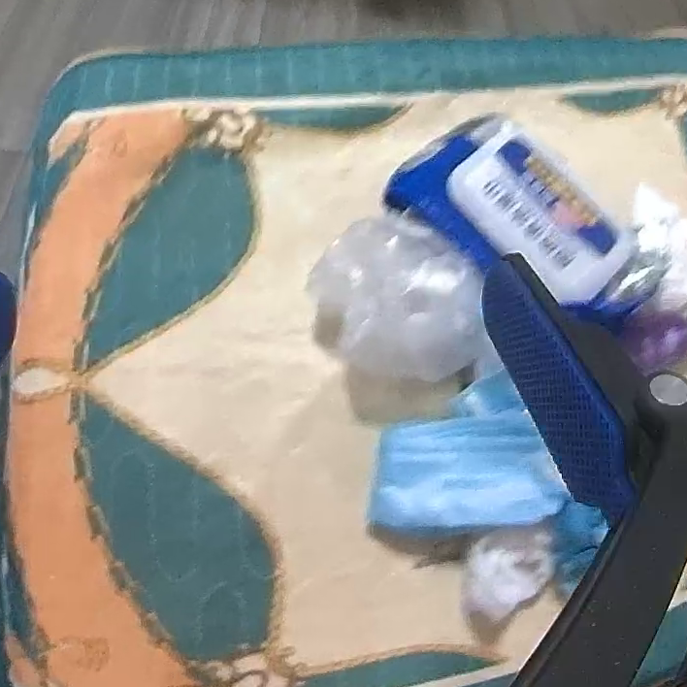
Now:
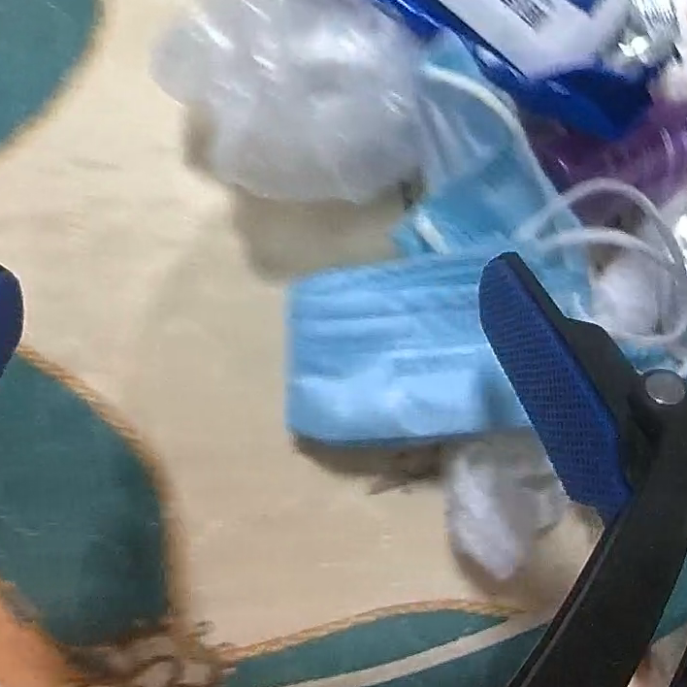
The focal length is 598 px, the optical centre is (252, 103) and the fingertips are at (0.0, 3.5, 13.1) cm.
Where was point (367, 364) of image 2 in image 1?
[424, 480]
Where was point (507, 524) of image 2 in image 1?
[504, 593]
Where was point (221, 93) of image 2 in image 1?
[350, 305]
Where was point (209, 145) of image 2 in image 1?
[336, 335]
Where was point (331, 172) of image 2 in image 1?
[415, 360]
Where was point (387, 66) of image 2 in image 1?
[460, 295]
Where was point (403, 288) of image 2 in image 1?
[453, 436]
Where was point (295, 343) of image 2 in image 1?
[378, 465]
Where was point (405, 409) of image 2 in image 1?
[446, 509]
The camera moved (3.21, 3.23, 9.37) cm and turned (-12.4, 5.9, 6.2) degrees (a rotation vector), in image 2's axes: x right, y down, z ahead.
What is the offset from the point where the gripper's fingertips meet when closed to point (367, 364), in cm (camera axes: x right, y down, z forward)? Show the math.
In image 1: (424, 480)
Lens distortion: too large to triangulate
Depth by eye ≈ 13.8 cm
Right of the camera ≈ 2.9 cm
Down from the camera ≈ 6.5 cm
From the fingertips = (right, down, depth) - fingertips = (2.9, 6.5, 13.8) - (0.0, 3.5, 13.1) = (2.9, 3.0, 0.7) cm
Between the fingers? no
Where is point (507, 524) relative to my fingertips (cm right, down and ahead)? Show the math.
In image 1: (504, 593)
Lens distortion: too large to triangulate
Depth by eye ≈ 12.6 cm
Right of the camera ≈ 7.2 cm
Down from the camera ≈ 11.9 cm
From the fingertips = (right, down, depth) - fingertips = (7.2, 11.9, 12.6) - (0.0, 3.5, 13.1) = (7.2, 8.4, -0.5) cm
Between the fingers? no
